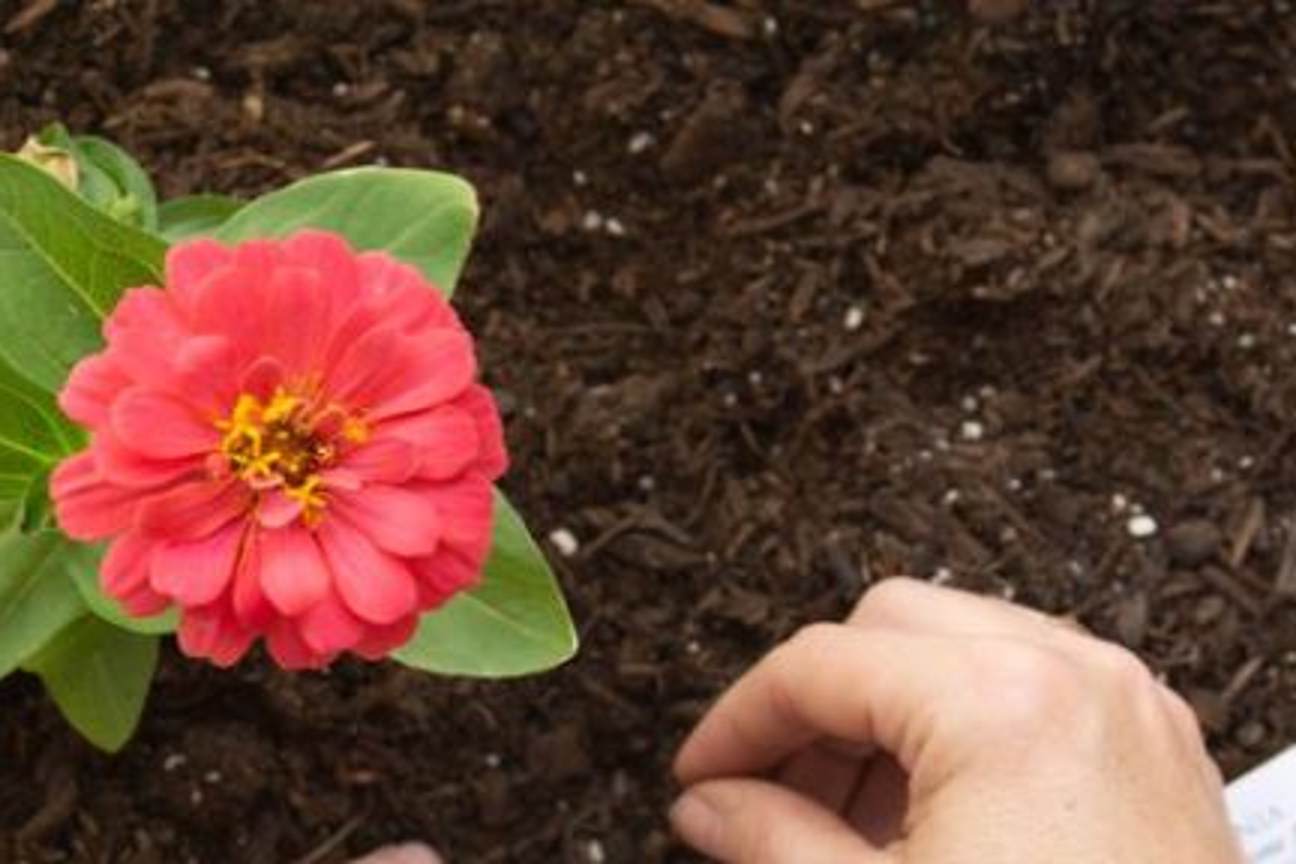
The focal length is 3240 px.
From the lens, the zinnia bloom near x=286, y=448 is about 65.0 cm away.
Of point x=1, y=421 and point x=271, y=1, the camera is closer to point x=1, y=421.
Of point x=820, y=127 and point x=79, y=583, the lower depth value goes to point x=79, y=583.
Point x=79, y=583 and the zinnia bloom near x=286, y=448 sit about 9.9 cm from each other.
